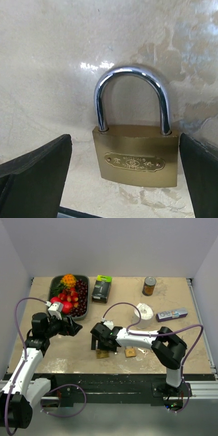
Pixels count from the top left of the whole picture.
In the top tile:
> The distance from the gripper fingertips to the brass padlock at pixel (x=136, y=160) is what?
about 20 millimeters
